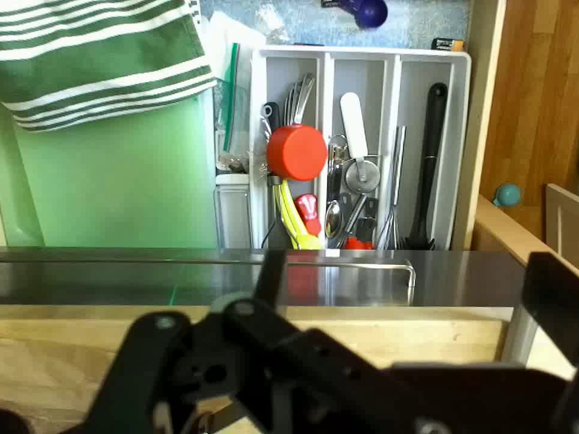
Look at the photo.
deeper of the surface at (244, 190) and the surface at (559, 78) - The surface at (559, 78).
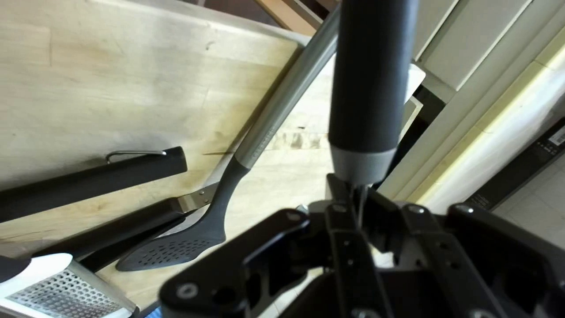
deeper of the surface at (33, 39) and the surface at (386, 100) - The surface at (33, 39).
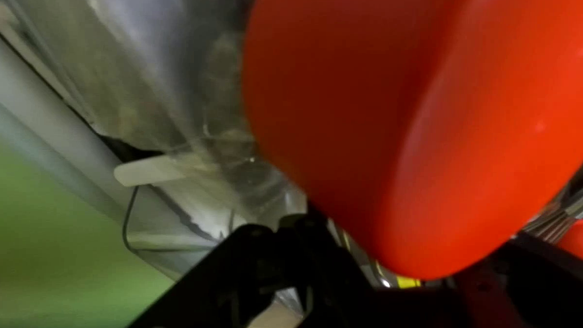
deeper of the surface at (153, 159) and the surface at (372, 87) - The surface at (153, 159).
